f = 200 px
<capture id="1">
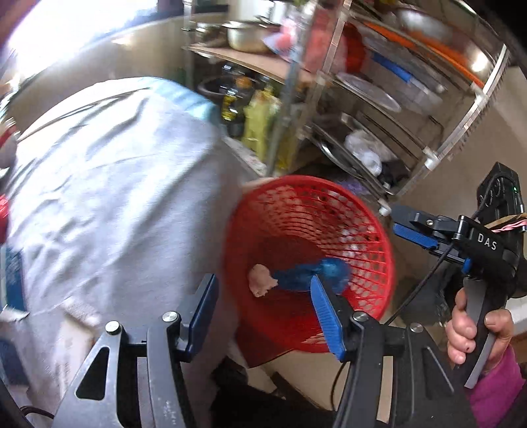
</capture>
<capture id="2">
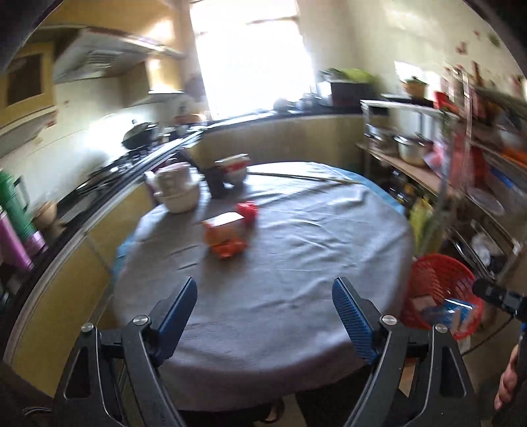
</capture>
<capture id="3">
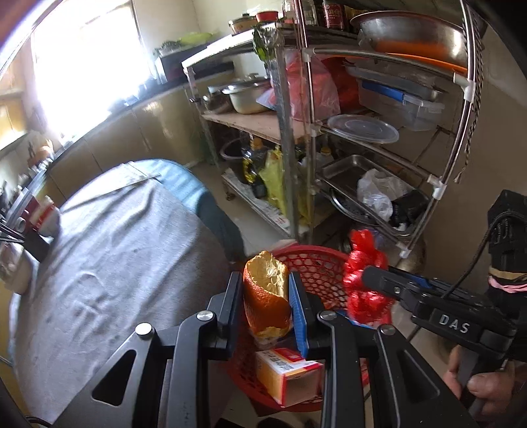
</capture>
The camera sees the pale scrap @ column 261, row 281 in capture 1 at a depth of 298 mm.
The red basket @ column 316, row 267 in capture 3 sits 323 mm from the camera.
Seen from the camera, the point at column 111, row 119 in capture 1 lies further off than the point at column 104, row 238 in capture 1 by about 85 mm.
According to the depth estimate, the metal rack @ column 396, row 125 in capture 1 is 305 mm from the camera.
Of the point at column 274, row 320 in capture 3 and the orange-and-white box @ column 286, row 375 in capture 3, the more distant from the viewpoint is the orange-and-white box @ column 286, row 375 in capture 3.
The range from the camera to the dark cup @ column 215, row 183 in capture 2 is 697 mm.
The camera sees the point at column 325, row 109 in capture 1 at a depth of 797 mm.
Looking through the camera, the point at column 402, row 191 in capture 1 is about 386 mm away.
